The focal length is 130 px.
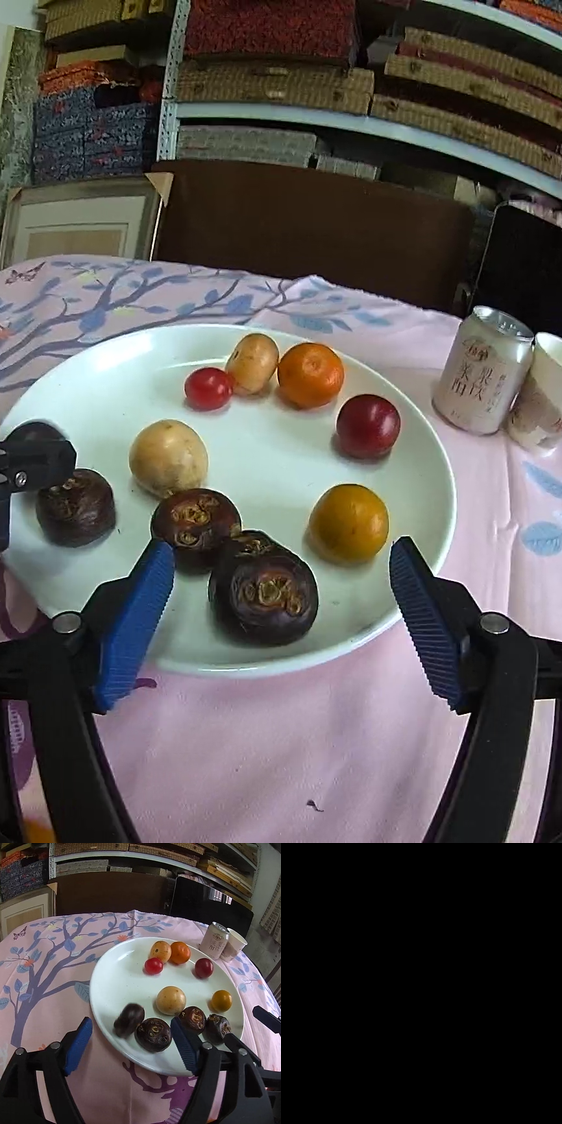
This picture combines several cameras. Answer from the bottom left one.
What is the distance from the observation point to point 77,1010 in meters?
0.167

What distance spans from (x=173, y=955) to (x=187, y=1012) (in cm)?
12.3

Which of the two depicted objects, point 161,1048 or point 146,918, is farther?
point 146,918

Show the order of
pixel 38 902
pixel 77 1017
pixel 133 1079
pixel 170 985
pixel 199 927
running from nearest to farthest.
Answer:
pixel 133 1079
pixel 77 1017
pixel 170 985
pixel 199 927
pixel 38 902

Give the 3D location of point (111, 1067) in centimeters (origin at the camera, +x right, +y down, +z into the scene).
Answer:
(-3.2, 9.7, 12.9)

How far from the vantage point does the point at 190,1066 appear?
6.8 centimetres

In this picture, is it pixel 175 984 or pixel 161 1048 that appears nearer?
pixel 161 1048

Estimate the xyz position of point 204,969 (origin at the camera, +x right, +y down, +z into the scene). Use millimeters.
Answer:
(123, -26, 233)

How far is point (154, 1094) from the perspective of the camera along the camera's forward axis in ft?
0.372

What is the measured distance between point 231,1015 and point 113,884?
0.991 meters

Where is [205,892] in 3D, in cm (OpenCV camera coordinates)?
(51.0, -69.5, 75.5)

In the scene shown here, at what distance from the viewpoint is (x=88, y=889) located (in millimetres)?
720

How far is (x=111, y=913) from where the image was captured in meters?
0.389

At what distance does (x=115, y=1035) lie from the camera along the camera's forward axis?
0.423 feet

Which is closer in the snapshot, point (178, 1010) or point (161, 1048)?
point (161, 1048)

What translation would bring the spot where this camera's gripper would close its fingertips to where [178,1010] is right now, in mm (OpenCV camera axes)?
(60, -1, 39)

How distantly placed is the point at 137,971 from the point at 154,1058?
0.147 m

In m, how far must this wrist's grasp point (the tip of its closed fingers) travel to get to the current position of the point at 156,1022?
0.034

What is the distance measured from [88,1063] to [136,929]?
329 millimetres

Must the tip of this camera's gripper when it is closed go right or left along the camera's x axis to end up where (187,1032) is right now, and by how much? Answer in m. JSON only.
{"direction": "right", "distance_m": 0.045}

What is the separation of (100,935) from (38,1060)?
0.303 meters

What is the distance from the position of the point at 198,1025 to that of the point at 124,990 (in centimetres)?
11.7

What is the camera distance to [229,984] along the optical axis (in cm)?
22.3

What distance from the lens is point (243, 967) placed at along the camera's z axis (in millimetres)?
322

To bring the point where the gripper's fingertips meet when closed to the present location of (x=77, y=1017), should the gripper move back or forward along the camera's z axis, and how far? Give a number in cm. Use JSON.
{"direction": "forward", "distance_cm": 3.1}

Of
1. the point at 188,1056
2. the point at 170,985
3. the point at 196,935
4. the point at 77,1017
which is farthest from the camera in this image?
the point at 196,935

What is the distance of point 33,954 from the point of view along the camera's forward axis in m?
0.225
